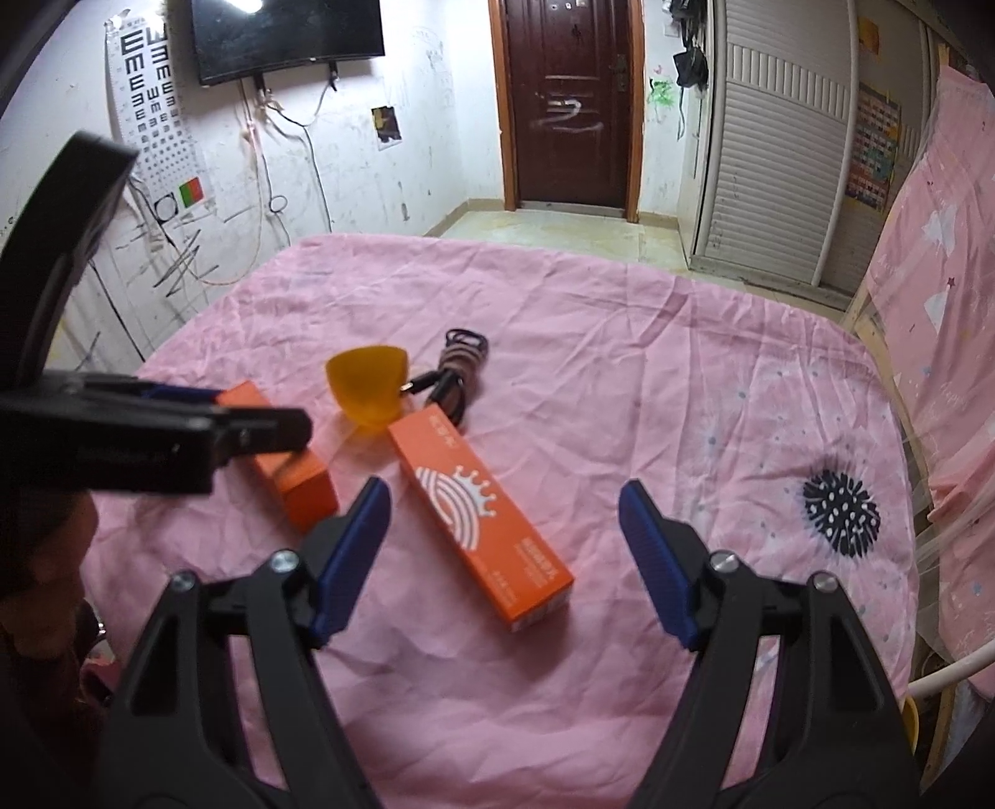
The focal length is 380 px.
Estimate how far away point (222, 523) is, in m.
0.140
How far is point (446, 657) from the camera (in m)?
0.105
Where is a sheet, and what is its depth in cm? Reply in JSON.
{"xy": [737, 402], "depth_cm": 17.2}
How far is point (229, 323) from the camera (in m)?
0.268
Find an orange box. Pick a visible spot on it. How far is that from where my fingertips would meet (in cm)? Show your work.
Where the fingertips would meet: at (507, 498), depth ≈ 12.9 cm
Orange box: at (505, 554), depth ≈ 11.1 cm
Forward = object depth - fingertip depth = 11.1 - 12.9 = -1.8 cm
Right of the fingertips ≈ -0.1 cm
Down from the fingertips ≈ 1.4 cm
Distance = √(forward² + right² + down²) = √((-1.8)² + (-0.1)² + 1.4²) = 2.3 cm
